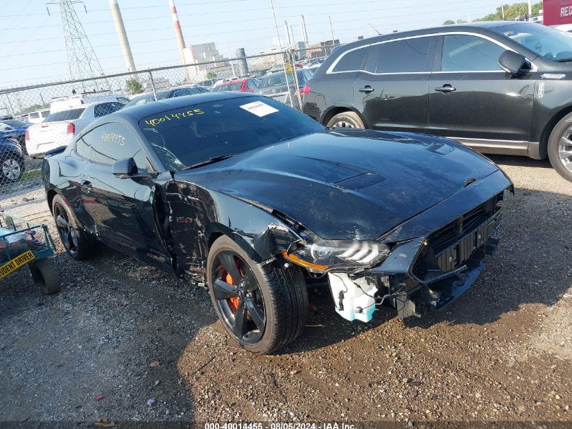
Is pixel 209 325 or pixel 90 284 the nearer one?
pixel 209 325

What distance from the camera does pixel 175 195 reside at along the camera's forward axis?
10.8 ft

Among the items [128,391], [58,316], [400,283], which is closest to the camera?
[400,283]

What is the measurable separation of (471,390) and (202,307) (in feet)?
6.88

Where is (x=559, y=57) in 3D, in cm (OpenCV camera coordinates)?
(305, -175, 529)

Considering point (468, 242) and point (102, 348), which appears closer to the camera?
point (468, 242)

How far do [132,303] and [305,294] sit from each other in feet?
6.79

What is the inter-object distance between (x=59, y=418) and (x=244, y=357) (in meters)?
1.13

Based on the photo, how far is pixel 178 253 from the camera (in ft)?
11.4

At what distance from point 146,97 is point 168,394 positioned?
1233 cm

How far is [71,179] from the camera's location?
4.72 meters

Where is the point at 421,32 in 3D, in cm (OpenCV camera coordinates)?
(179, -239, 624)

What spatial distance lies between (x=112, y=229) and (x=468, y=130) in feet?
13.9

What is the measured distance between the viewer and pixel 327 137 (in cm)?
374

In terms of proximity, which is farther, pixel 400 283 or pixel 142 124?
pixel 142 124

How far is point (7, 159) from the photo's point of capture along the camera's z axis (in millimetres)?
11678

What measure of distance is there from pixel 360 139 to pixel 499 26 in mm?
3398

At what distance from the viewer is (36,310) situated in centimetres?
435

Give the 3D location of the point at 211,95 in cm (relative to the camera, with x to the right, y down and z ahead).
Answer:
(-66, -106, 421)

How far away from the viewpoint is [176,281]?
4.37 metres

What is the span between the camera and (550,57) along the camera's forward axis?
207 inches

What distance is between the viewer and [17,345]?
12.3 ft

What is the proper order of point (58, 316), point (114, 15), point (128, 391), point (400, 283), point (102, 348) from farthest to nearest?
point (114, 15)
point (58, 316)
point (102, 348)
point (128, 391)
point (400, 283)
